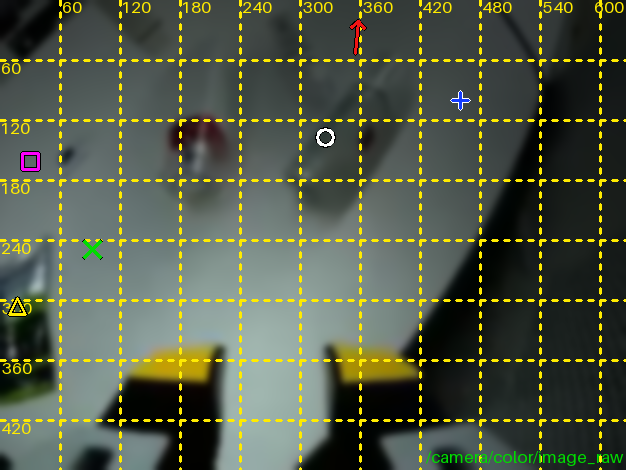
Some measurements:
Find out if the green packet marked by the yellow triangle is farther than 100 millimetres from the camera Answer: yes
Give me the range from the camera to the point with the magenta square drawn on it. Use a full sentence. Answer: The distance from the camera to the point with the magenta square drawn on it is 381 millimetres.
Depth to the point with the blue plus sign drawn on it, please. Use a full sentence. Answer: The point with the blue plus sign drawn on it appears at a camera distance of 234 millimetres.
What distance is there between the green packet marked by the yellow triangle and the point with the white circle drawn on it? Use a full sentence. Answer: The vector from the green packet marked by the yellow triangle to the point with the white circle drawn on it has a length of 316 millimetres.
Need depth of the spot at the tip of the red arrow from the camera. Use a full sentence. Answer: The camera is separated from the spot at the tip of the red arrow by 309 millimetres.
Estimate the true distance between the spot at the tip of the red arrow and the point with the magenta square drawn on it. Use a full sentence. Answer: The point with the magenta square drawn on it lies at a distance from the spot at the tip of the red arrow of about 455 millimetres.
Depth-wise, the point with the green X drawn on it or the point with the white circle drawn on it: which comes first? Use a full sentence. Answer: The point with the green X drawn on it and the point with the white circle drawn on it differ in depth, and the closer of them is the point with the white circle drawn on it.
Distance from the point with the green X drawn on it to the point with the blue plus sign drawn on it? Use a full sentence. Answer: Taking depth into account, the point with the blue plus sign drawn on it and the point with the green X drawn on it are 314 millimetres apart.
